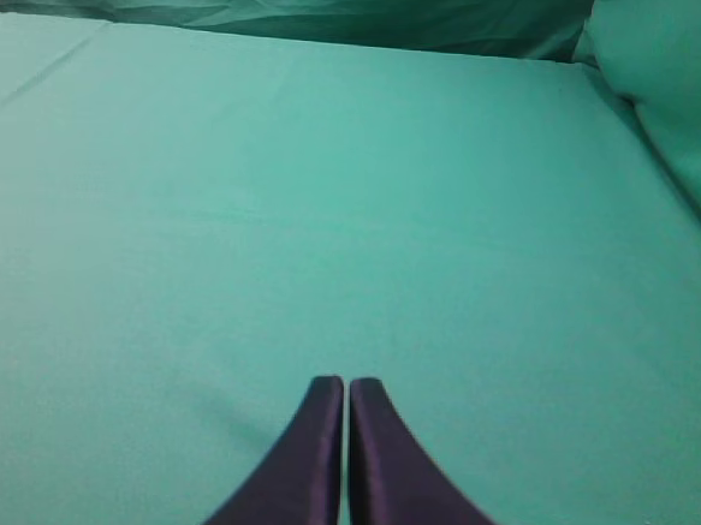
**At what distance from the camera does pixel [236, 192] appear? A rough figure will do. Reply in plain English.**
421 millimeters.

**Pixel [483, 160] nearer to the lens than pixel [477, 382]? (Y/N)**
N.

**dist pixel [29, 75] to pixel [132, 195]? A rough figure will do. Reply in plain English.**
I'd say 258 millimeters.

**Distance of pixel [132, 195] from camera < 700 millimeters? (Y/N)**
Y.

**How far does pixel [544, 364] lie from the point of view of this shot? A rough figure will do. Reply in plain English.**
About 303 millimeters.

